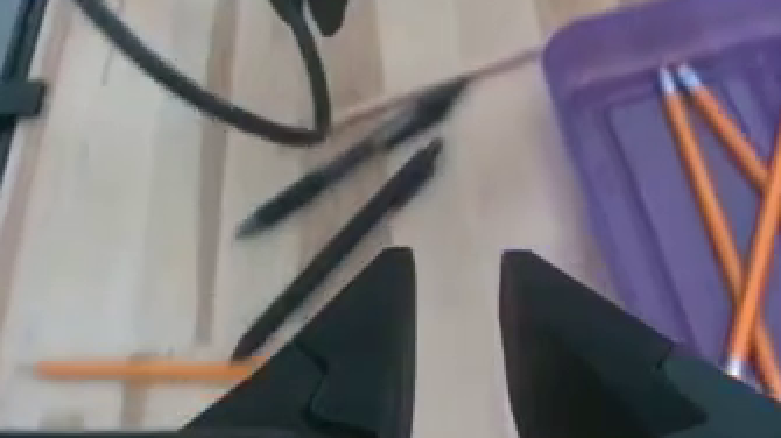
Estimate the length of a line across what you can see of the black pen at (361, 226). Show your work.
Real size ≈ 14.1 cm
Edges: (233, 355), (441, 148)
Size in pixels = √((441 - 233)² + (355 - 148)²) = 293 px
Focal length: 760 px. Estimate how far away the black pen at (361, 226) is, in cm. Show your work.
Depth = focal length × real size / size in pixels = 760 × 14.1 / 293 = 36.6 cm
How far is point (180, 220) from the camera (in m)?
0.401
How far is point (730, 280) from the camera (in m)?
0.314
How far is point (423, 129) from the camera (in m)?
0.394
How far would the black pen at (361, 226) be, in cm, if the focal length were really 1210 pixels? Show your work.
Depth = focal length × real size / size in pixels = 1210 × 14.1 / 293 = 58.2 cm
